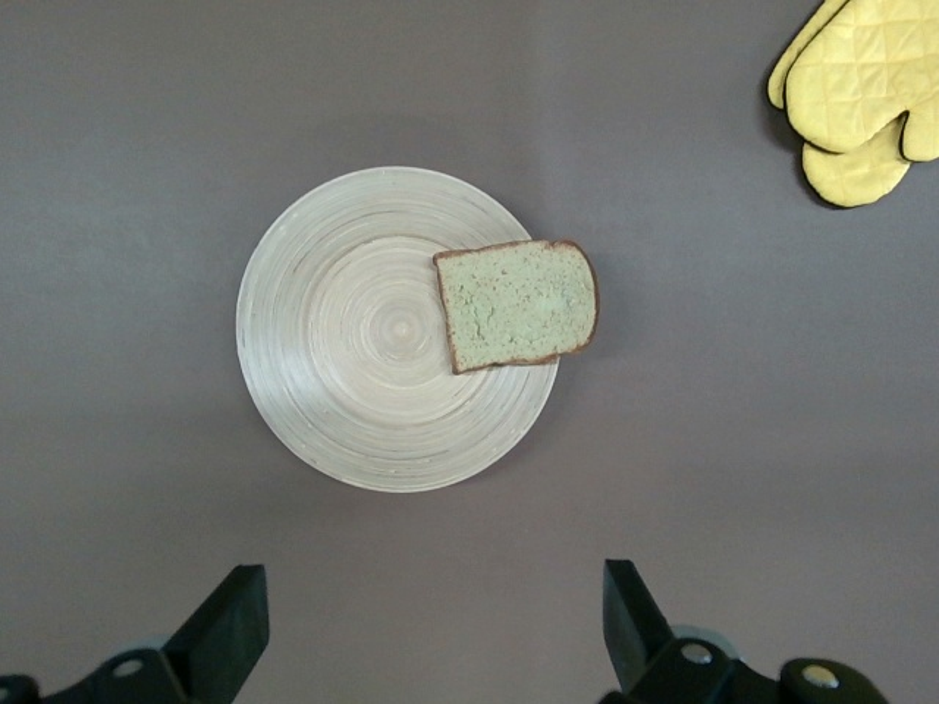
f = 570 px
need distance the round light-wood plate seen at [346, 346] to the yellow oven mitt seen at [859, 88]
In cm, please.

roughly 53.3 centimeters

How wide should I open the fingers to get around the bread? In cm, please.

roughly 14.2 centimeters

